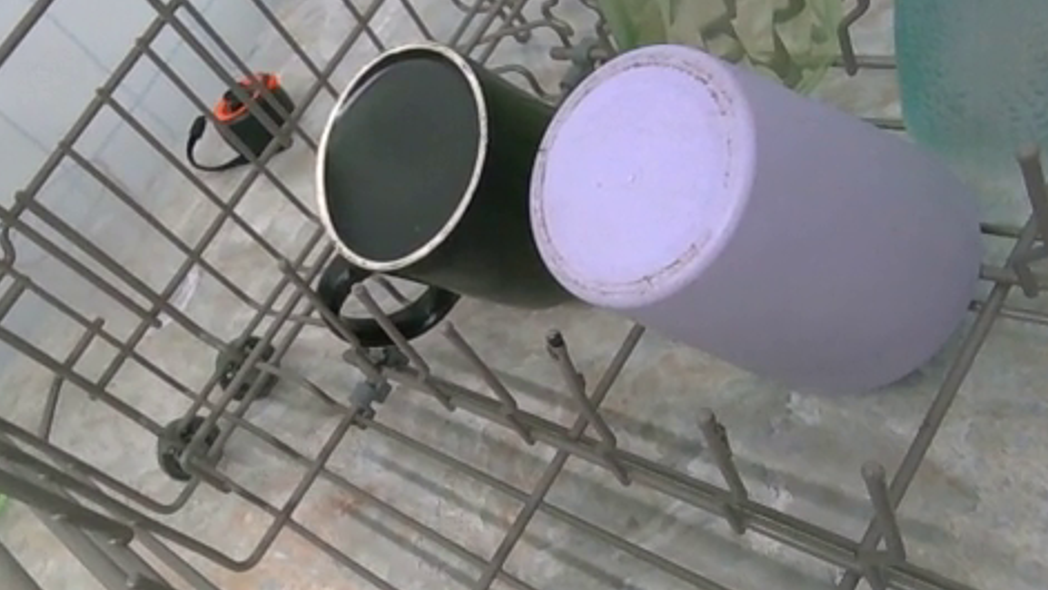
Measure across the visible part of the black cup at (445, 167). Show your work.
Real size ≈ 8.0 cm
Edge pixels: (445, 47), (445, 288)
Size in the image = 288 − 47 = 241 px
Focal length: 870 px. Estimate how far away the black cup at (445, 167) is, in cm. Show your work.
Distance = focal length × real size ÷ size in the image = 870 × 8.0 ÷ 241 = 28.9 cm
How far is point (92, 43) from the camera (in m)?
0.701
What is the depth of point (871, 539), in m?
0.247
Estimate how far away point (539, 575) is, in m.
0.338
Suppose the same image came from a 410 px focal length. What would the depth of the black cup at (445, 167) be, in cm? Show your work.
Distance = focal length × real size ÷ size in the image = 410 × 8.0 ÷ 241 = 13.6 cm
